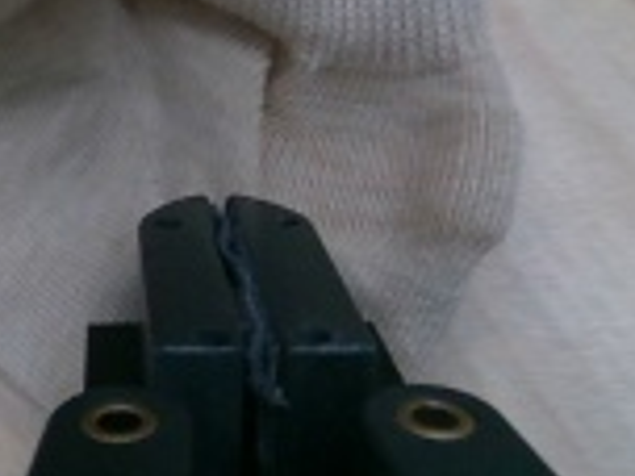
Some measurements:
Okay, how far behind pixel (114, 344) does pixel (599, 453) sit? I need it in centimetres.
Answer: Around 3.9 centimeters.
Okay, how far behind pixel (202, 256) does pixel (541, 181) sit? I need it in centimetres.
Answer: Around 4.6 centimeters.
Okay, how far behind pixel (411, 173) does pixel (607, 152) sit? I need it in centimetres.
Answer: Around 2.4 centimeters.
Depth of pixel (436, 348) from the viewer? I need it in centimetres.
Answer: Around 11.4 centimeters.
